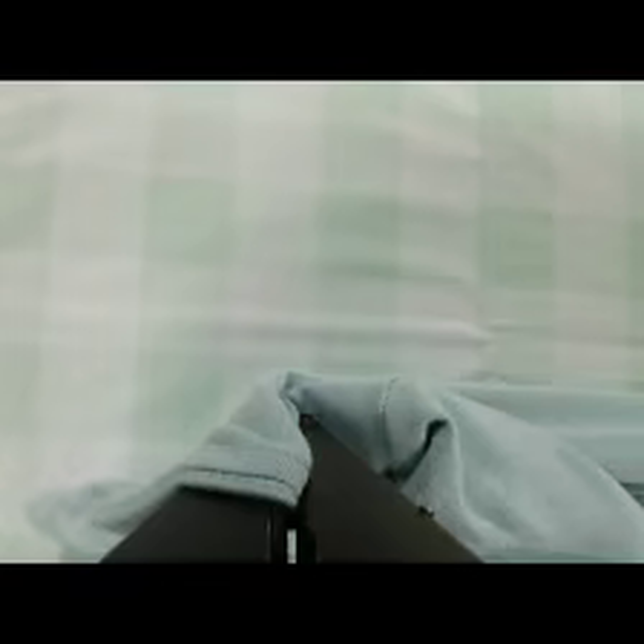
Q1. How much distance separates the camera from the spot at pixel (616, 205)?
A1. 0.331 m

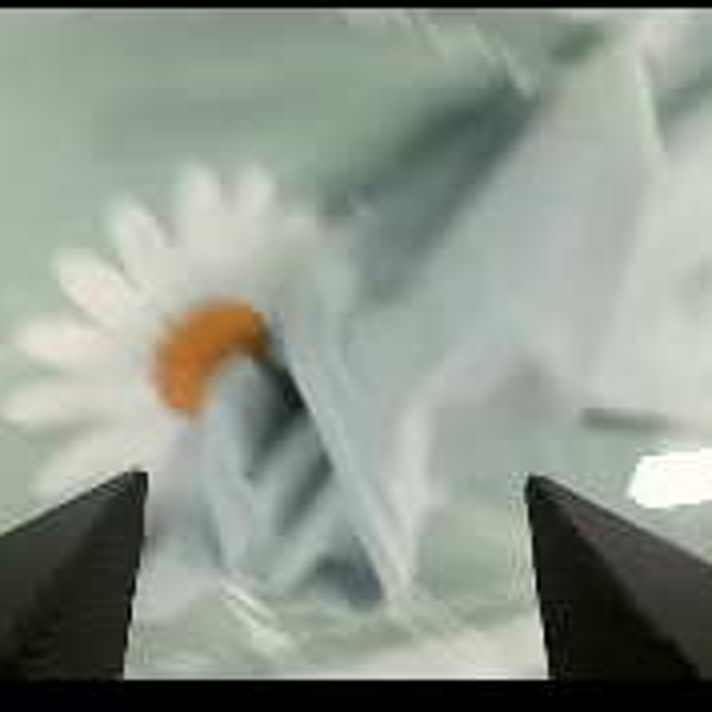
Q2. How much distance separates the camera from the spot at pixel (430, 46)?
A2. 0.300 m

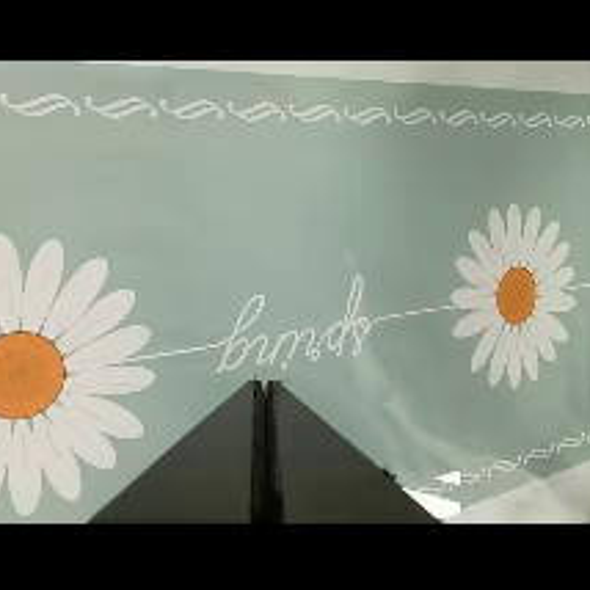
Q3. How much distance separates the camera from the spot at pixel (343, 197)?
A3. 0.367 m

